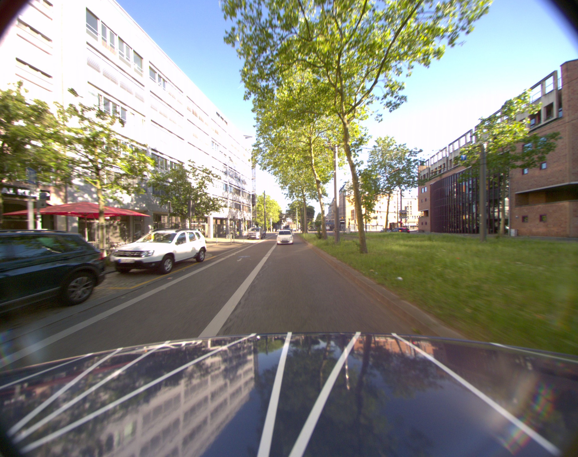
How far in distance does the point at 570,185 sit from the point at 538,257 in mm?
26797

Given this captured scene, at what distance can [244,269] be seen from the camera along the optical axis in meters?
8.70

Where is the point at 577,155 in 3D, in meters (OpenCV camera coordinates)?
(31.96, -8.38, 22.59)

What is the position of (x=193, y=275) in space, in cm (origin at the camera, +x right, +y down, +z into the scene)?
(-372, 171, 782)

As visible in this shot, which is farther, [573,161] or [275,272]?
[573,161]

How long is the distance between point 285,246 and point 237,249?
4.42 metres

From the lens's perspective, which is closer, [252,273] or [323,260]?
[252,273]

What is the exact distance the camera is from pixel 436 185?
1804 inches

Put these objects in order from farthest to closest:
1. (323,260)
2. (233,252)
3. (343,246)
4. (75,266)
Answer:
1. (233,252)
2. (343,246)
3. (323,260)
4. (75,266)

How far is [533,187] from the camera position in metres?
26.8

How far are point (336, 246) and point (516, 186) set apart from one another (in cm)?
3419

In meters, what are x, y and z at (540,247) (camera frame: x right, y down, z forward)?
(12.84, 0.83, 10.42)

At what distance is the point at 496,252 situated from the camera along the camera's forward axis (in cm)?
1026

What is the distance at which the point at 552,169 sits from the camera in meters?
24.4

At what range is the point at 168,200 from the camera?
2078 cm

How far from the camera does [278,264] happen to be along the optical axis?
944 centimetres

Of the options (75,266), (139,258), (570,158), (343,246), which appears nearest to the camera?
(75,266)

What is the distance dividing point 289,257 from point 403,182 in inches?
986

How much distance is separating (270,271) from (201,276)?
2554 millimetres

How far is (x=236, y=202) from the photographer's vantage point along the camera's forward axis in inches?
1708

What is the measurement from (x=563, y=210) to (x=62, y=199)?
4945 centimetres

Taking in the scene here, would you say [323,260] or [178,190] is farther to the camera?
[178,190]

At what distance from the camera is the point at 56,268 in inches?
159
